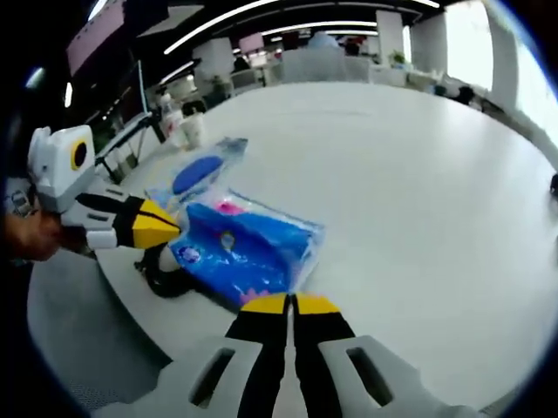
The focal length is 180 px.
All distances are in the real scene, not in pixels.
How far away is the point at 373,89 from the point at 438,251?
79.4 cm

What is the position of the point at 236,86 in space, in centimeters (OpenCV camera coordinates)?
(-80.8, -200.4, 237.0)

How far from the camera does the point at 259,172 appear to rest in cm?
28.4

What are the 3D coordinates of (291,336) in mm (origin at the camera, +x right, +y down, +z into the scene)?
(4, 103, 128)

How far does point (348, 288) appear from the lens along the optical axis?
144 millimetres

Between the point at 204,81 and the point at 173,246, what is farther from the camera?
the point at 204,81

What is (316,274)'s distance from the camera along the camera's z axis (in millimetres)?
159

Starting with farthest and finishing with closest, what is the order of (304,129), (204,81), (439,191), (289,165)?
(204,81) > (304,129) > (289,165) > (439,191)

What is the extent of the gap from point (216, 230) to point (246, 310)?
10.1 cm

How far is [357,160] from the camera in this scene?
0.865 ft

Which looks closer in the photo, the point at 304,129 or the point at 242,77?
the point at 304,129

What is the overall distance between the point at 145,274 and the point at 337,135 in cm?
40.1

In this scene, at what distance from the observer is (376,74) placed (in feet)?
6.423

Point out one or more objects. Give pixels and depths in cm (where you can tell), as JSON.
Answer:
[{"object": "blue tissue pack", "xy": [247, 250], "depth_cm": 15.9}, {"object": "paper cup", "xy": [190, 131], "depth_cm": 39.3}, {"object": "bottle", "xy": [166, 109], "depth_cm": 38.2}, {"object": "black cable coil", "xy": [159, 266]}]

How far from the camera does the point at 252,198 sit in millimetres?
247

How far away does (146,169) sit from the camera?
1.467ft

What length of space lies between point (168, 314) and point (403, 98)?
0.874 metres

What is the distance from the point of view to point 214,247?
6.43 inches
